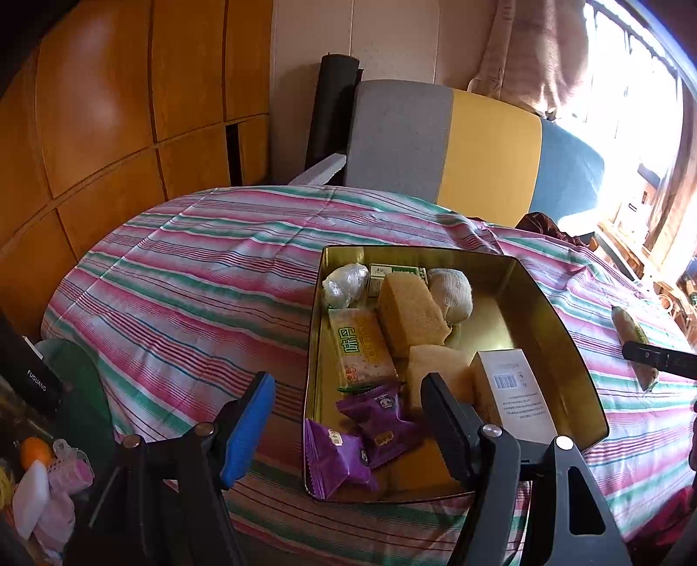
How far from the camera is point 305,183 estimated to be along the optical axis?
0.68m

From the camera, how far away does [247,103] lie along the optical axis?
898mm

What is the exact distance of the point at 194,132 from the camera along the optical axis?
698 millimetres

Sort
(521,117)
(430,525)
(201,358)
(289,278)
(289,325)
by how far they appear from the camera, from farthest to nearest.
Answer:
1. (521,117)
2. (289,278)
3. (289,325)
4. (201,358)
5. (430,525)

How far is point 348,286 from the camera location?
29.4cm

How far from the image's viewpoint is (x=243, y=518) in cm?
14.7

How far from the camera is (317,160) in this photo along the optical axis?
1.03 metres

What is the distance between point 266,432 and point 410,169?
98.5cm

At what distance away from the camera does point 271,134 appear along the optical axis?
1167 mm

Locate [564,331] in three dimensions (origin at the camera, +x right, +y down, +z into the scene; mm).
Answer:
(246, 30, 227)

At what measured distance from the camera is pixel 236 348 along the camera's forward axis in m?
0.26

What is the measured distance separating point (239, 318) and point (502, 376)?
275 millimetres

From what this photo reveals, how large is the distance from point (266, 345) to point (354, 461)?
159 mm

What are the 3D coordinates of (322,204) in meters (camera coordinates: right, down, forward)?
(-0.048, -0.202, 0.513)

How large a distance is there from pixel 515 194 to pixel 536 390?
3.147ft

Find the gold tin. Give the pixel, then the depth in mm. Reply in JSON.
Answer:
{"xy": [562, 331], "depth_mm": 231}

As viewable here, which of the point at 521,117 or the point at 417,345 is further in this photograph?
the point at 521,117

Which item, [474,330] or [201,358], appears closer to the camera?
[201,358]
